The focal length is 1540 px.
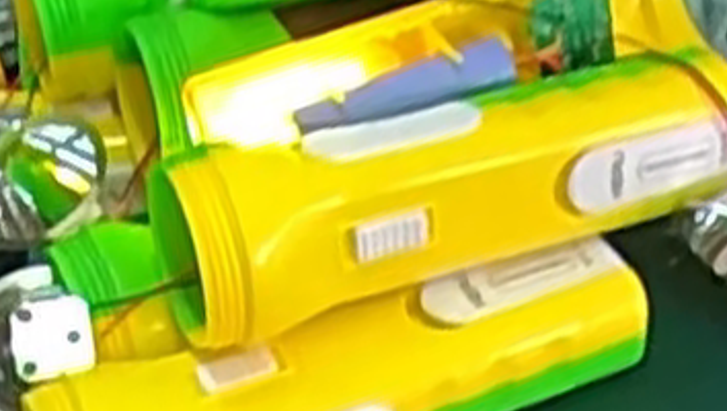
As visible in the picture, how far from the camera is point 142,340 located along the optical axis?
1.362ft

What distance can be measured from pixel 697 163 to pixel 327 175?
0.109m

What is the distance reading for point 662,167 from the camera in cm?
41.9

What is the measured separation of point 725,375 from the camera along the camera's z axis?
1.400ft

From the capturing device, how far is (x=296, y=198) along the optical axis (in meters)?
0.383

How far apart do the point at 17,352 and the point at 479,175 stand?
0.127 m

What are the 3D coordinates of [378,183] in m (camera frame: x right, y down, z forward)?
(0.004, -0.005, 0.388)

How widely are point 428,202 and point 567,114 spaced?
50mm

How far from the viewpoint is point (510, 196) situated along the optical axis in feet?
1.325

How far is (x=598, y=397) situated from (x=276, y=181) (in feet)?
0.376

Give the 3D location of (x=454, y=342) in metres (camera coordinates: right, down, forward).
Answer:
(0.024, 0.036, 0.404)

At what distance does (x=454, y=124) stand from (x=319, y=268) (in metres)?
0.054

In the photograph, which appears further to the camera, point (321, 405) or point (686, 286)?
point (686, 286)

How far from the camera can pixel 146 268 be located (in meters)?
0.410

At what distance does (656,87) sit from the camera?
1.381 ft

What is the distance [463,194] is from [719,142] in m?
0.080

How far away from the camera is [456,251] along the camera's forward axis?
40.7 centimetres

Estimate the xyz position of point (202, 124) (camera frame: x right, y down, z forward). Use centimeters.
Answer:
(-4.3, -2.1, 40.7)

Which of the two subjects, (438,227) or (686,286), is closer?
(438,227)

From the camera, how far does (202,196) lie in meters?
0.379
